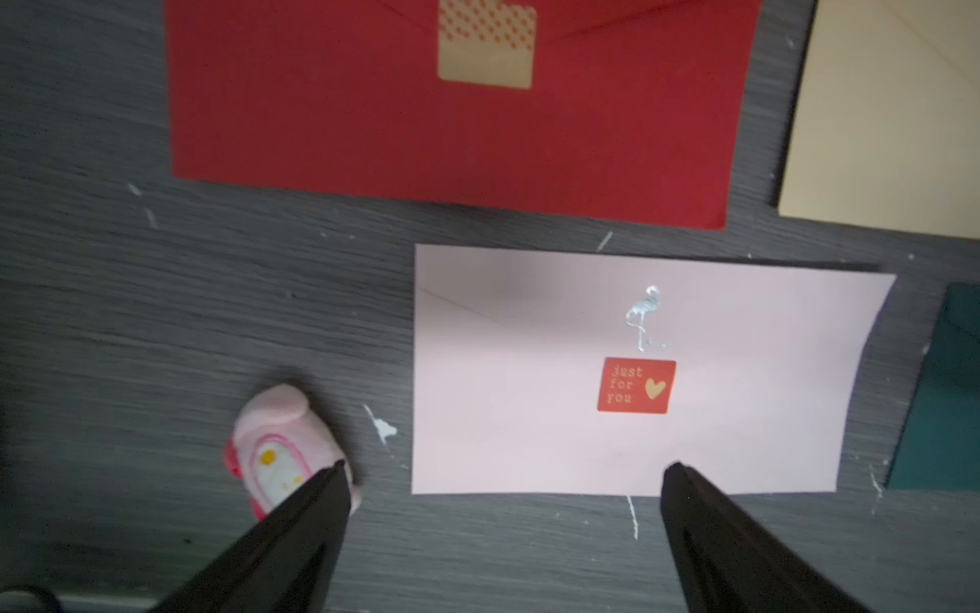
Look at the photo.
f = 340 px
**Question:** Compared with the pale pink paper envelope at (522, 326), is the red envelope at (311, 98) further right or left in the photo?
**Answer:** left

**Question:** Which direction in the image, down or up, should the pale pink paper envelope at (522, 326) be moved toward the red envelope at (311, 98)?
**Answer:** up

